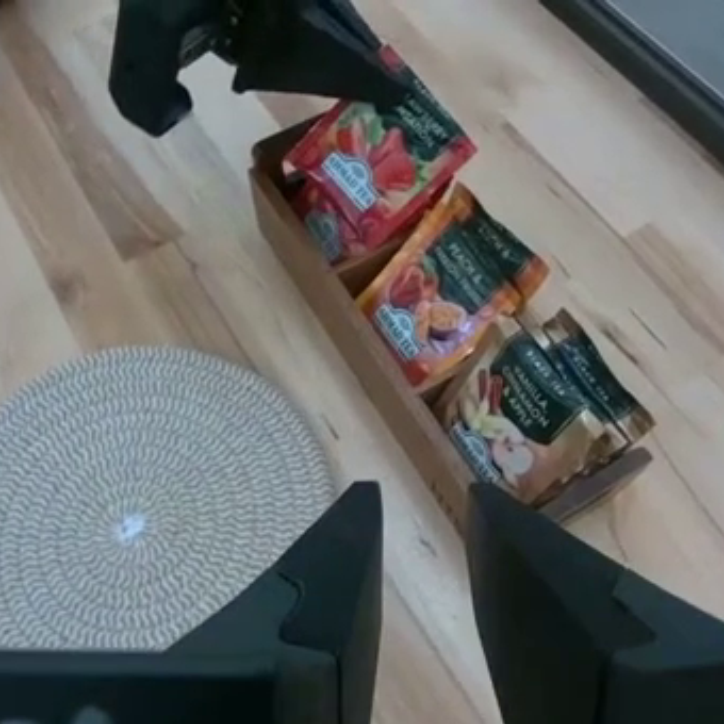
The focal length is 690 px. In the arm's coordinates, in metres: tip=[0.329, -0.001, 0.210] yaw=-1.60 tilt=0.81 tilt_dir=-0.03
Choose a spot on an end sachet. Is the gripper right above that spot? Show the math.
End sachet: at (367, 154)
Going straight down, the gripper lands at: (379, 648)
Gap right in the picture ≈ -0.006 m
Gap up in the picture ≈ 0.228 m
Picture right, in the arm's axes = (cos(yaw), sin(yaw)) = (cos(-1.60), sin(-1.60)) = (-0.029, -1.000)
Picture up, in the arm's axes = (-sin(yaw), cos(yaw)) = (1.000, -0.029)
Move = gap right * picture right + gap up * picture up = -0.006 * (-0.029, -1.000) + 0.228 * (1.000, -0.029) = (0.228, -0.001) m
Target = tip + move = (0.329, -0.001) + (0.228, -0.001) = (0.557, -0.002) m
Length of the move = sqrt(0.228^2 + (-0.001)^2) = 0.228 m
Lined up (within 0.02 m)? 0.228 >= 0.02, so no
